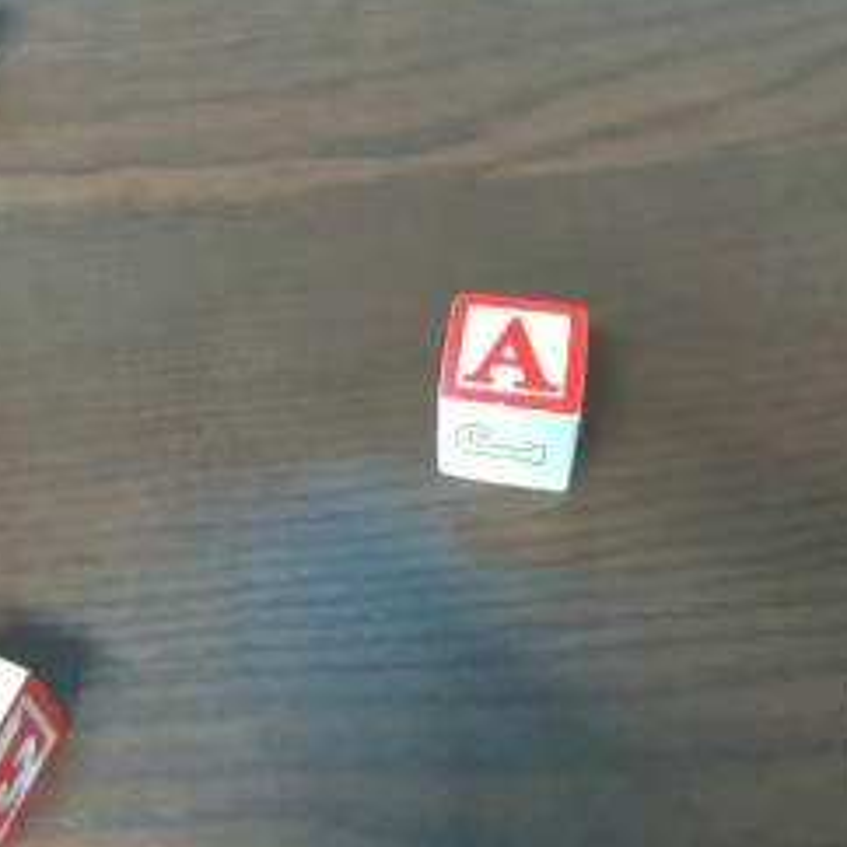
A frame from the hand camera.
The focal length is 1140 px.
Input: What length does the cube at pixel <512, 358> have in m?
Output: 0.040
Input: How wide should I open the fingers to get around the cube at pixel <512, 358> in m?
Output: 0.029
